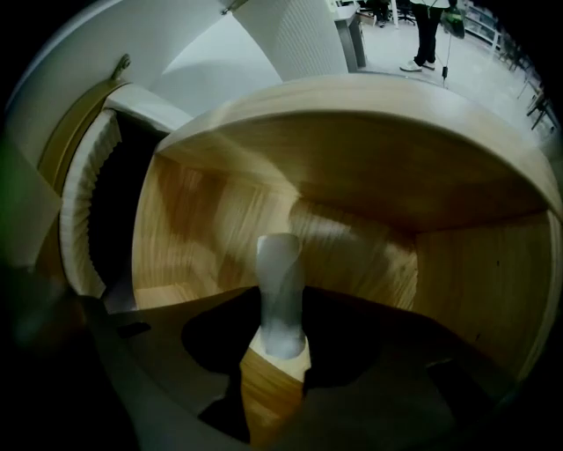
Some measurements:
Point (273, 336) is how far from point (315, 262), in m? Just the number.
0.07
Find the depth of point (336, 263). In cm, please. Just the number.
11
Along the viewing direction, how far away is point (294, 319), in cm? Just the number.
9
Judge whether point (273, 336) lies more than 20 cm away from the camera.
no
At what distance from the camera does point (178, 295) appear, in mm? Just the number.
170
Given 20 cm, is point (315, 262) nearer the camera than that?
yes
